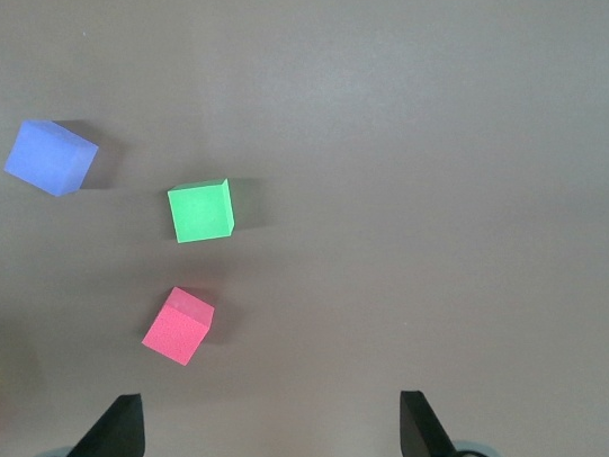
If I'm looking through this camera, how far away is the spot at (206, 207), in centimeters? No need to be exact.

Around 49 centimeters.

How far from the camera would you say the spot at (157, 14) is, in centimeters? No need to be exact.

49 centimeters, roughly.

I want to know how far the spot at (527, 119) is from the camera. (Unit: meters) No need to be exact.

The camera is 0.56 meters from the spot at (527, 119).

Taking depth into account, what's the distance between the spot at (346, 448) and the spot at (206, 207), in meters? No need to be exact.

Estimated: 0.42 meters.

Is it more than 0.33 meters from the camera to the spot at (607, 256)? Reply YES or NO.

YES

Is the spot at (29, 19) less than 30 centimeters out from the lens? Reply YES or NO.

NO

